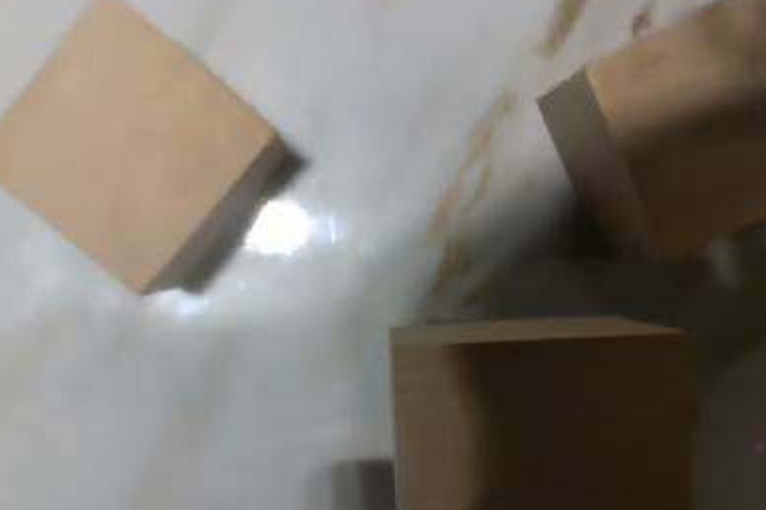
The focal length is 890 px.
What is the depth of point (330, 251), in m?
0.307
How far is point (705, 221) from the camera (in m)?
0.250
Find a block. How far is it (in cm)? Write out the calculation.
Pixel: (701, 129)
Edges: (656, 35), (746, 225)
Size in the image = √((746 − 656)² + (225 − 35)²) = 210 px
Real size ≈ 5.8 cm
Distance from the camera = focal length × real size ÷ size in the image = 890 × 5.8 ÷ 210 = 24.6 cm
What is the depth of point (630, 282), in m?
0.311
